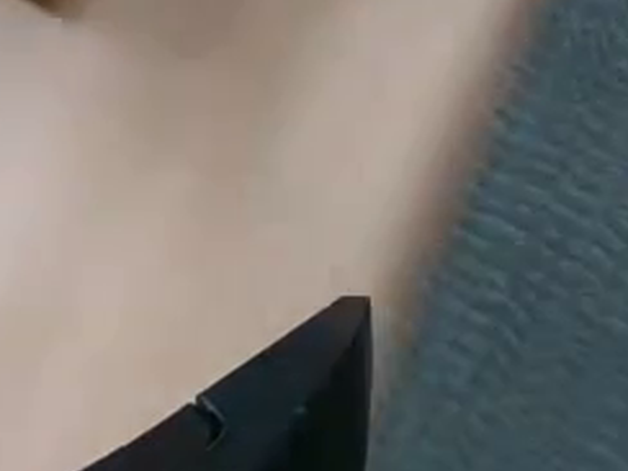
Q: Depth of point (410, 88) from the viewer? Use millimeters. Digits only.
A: 202
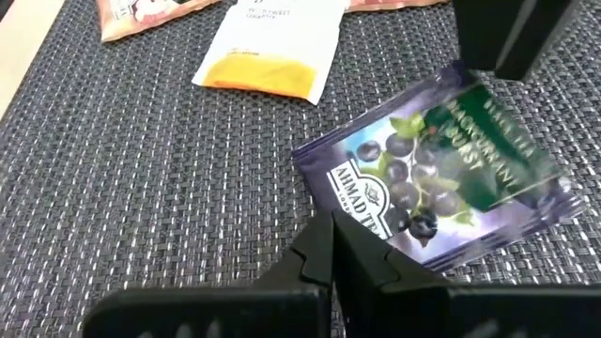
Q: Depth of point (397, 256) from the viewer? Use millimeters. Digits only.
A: 68
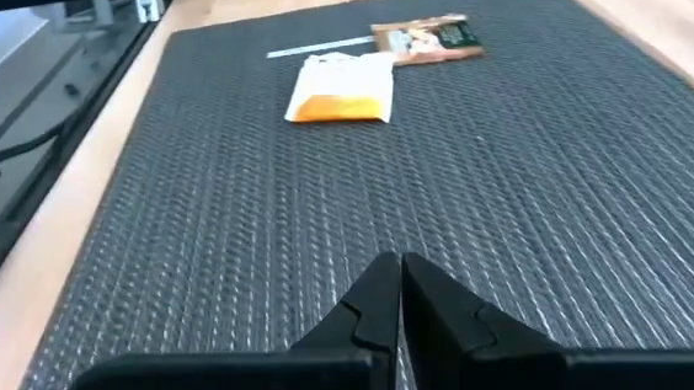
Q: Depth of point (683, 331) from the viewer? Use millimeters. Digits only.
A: 139
